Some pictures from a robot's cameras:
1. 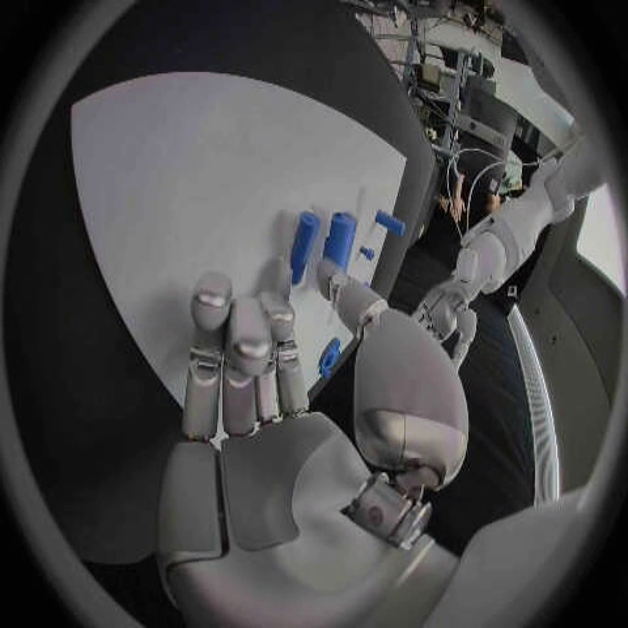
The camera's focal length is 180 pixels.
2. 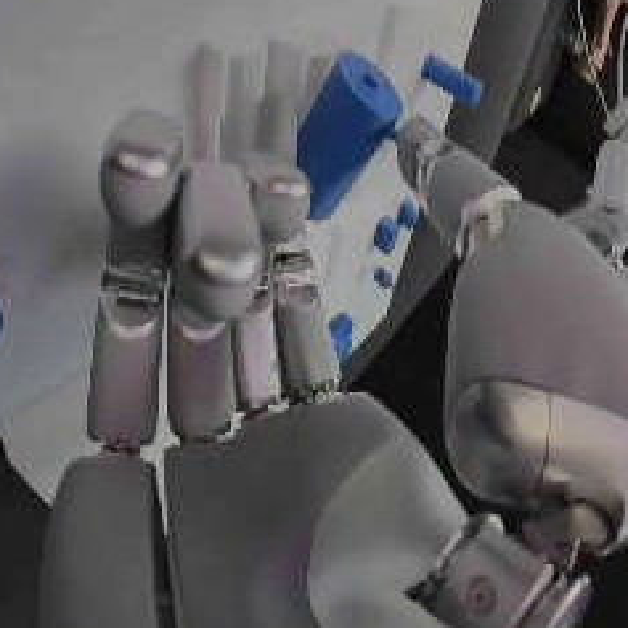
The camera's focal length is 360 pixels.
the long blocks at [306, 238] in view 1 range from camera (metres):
0.120
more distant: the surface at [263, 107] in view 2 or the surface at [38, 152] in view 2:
surface at [263, 107] in view 2
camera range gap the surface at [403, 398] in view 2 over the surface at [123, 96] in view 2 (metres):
0.906
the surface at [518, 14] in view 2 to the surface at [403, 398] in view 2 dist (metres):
0.829
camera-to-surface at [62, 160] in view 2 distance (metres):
0.093
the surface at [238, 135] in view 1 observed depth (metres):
0.071
